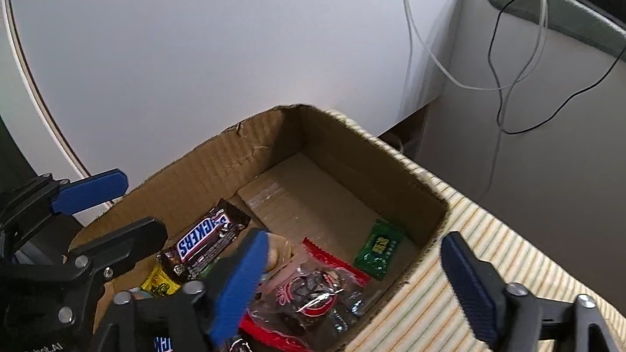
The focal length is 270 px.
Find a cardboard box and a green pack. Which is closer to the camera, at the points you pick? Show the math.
Cardboard box: at (327, 183), depth: about 24.4 cm
Green pack: at (373, 258), depth: about 19.0 cm
Depths: 19.0 < 24.4
Closer to the camera: green pack
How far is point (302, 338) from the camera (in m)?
0.129
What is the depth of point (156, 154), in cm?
20.5
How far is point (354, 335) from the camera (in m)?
0.108
